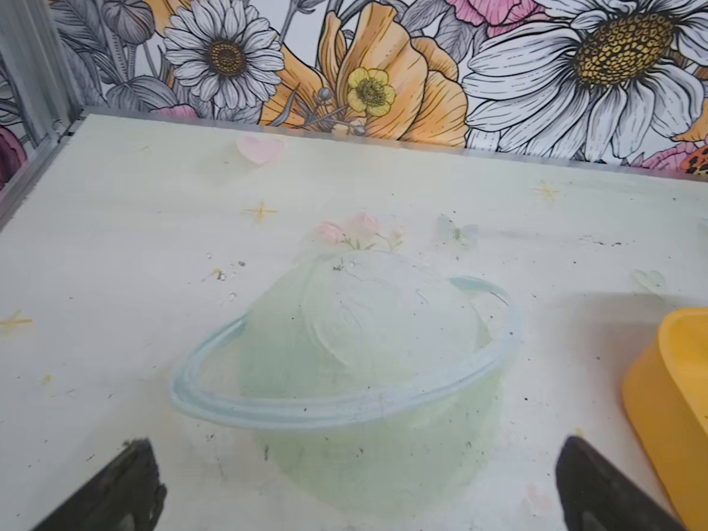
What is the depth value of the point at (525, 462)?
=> Roughly 10.9 inches.
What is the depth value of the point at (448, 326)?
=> Roughly 13.3 inches.
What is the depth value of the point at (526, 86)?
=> Roughly 18.7 inches.
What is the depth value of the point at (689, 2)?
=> Roughly 16.1 inches.
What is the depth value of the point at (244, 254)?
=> Roughly 14.1 inches.
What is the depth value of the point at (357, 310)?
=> Roughly 13.2 inches.
